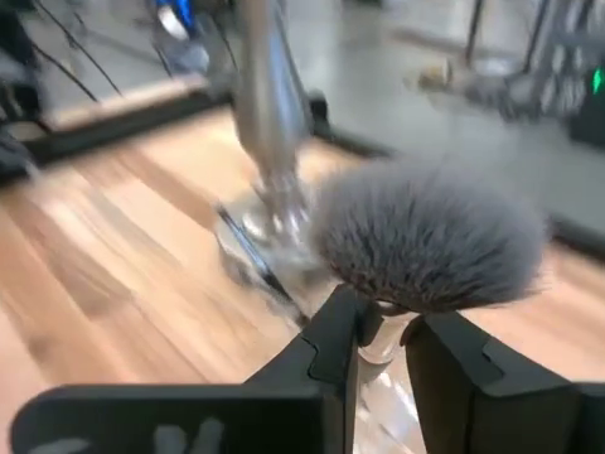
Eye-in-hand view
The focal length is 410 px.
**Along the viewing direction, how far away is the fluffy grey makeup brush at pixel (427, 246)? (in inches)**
3.1 inches

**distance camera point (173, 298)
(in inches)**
14.1 inches

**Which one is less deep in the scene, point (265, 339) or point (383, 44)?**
point (265, 339)

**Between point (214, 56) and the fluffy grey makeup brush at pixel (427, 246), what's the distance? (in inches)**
141.9 inches

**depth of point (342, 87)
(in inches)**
123.3 inches

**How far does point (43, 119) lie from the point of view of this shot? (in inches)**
24.8 inches

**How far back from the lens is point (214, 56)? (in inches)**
131.4 inches

